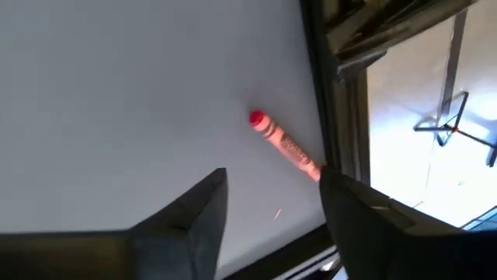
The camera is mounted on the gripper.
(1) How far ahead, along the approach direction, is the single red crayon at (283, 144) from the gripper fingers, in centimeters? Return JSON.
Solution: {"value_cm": 3.6}
